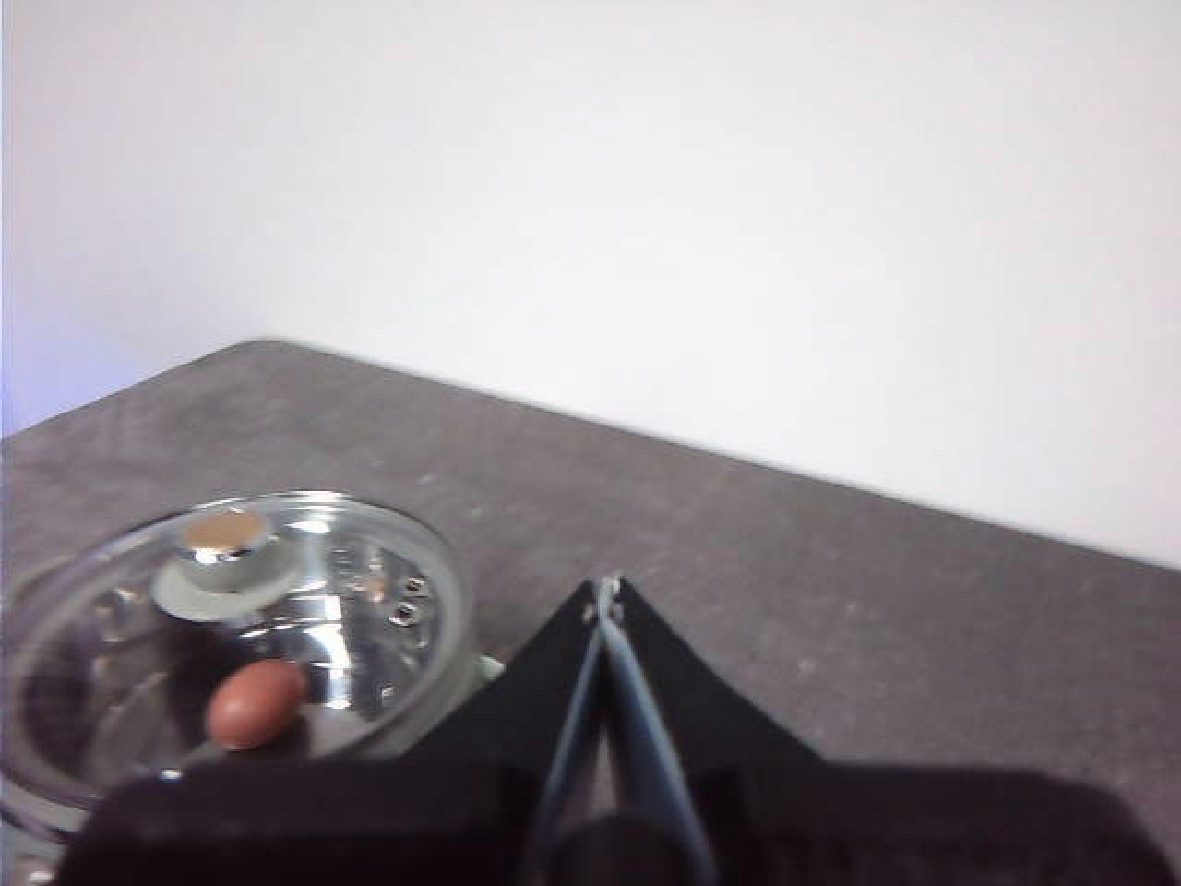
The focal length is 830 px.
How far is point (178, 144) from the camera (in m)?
1.023
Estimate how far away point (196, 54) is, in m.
0.950
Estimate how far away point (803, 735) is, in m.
0.557
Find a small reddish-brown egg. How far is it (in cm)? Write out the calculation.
Position in the image: (255, 702)
Opposite edges: (231, 674), (280, 734)
Size in the image = √((280 - 231)² + (734 - 674)²) = 77 px
Real size ≈ 4.3 cm
Distance = focal length × real size / size in the image = 830 × 4.3 / 77 = 46.4 cm
